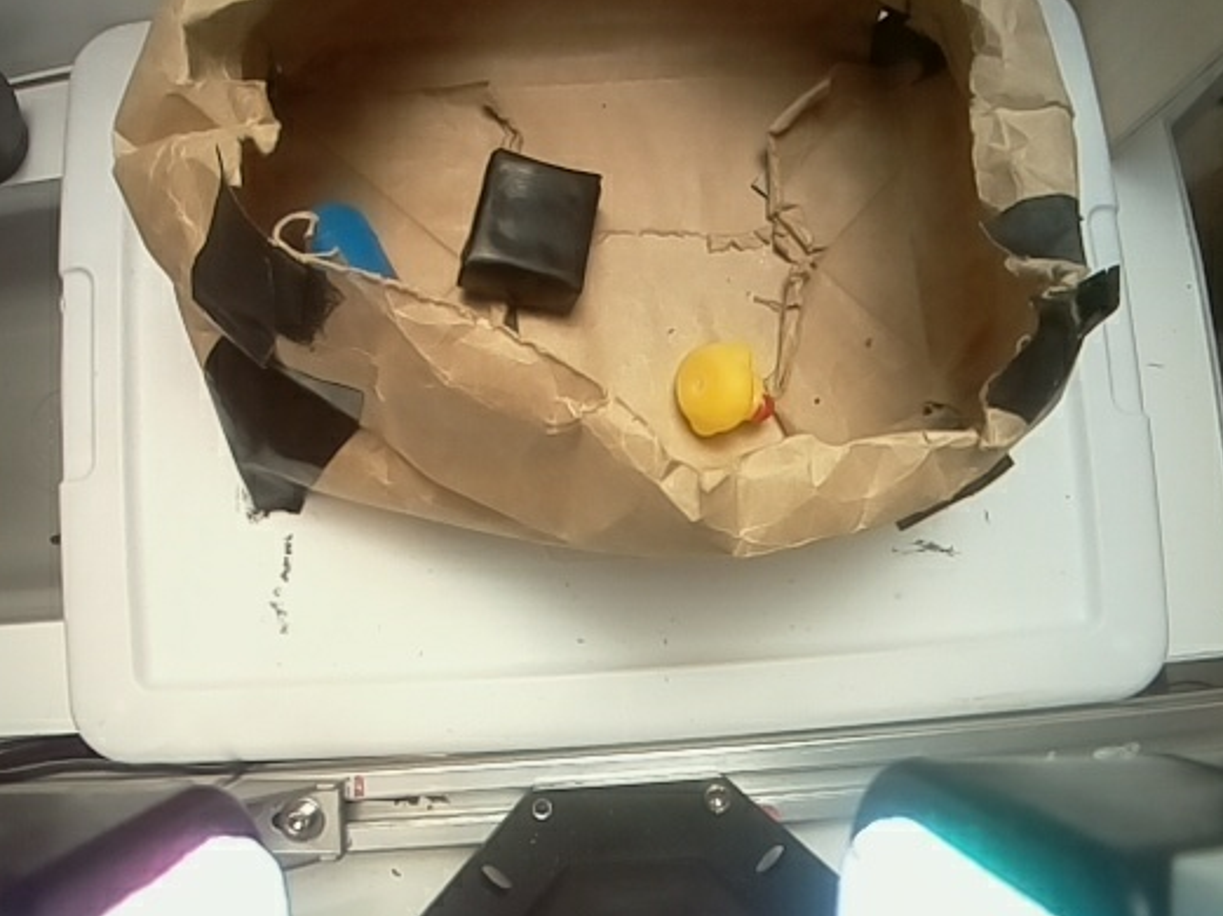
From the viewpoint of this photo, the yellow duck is 28.4 cm away.
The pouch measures 4.4 cm across.
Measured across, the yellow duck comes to 3.1 cm.
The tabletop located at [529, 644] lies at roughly 30.1 cm from the camera.
